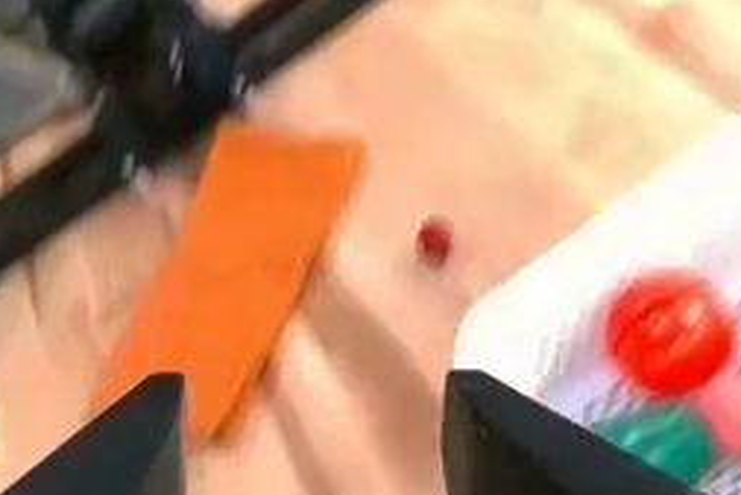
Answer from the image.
Prompt: If a crop mistakenly cut the red ball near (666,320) out of the photo, which half was kept, left or right?
Response: Left

Prompt: Viewed in portrait after an anticlockwise quarter-turn, does the red ball lie toward the top or bottom?
Response: Top

